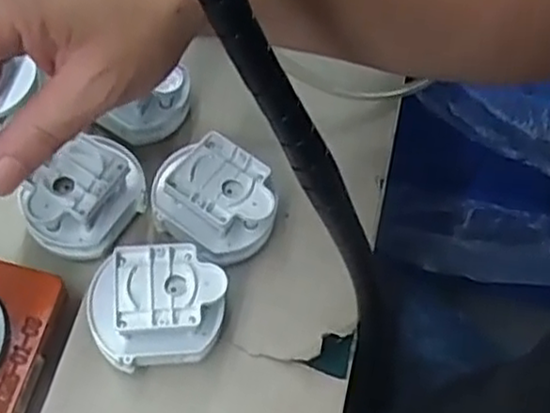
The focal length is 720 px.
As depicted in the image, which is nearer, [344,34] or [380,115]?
[344,34]

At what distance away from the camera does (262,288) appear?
410 mm

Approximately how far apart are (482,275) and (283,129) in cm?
79.1

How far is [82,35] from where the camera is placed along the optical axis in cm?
26.8

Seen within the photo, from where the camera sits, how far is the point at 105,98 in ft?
0.92

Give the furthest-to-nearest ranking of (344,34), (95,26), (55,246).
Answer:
(55,246), (344,34), (95,26)

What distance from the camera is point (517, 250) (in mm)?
985

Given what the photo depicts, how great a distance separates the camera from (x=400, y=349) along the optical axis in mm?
548

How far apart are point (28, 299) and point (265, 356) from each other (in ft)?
0.42

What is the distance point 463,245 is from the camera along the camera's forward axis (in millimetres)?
983

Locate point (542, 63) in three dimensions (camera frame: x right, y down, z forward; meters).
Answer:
(0.140, -0.075, 0.391)

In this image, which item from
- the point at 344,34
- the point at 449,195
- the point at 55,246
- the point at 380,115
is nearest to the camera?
the point at 344,34

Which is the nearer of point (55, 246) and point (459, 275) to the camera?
point (55, 246)

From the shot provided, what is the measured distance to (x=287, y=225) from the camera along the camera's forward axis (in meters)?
0.42

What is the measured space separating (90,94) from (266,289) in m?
0.17

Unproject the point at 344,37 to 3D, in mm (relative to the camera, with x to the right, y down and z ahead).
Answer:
(34, -83, 356)

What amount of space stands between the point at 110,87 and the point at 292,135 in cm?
7.3

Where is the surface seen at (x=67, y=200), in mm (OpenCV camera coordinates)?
(-109, -3, 371)

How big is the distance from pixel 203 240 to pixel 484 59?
0.580 ft

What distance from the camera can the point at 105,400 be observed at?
14.82 inches

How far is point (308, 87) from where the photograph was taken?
0.45m

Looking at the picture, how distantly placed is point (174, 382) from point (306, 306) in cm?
8.2

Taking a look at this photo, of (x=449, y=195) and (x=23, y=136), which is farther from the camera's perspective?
(x=449, y=195)
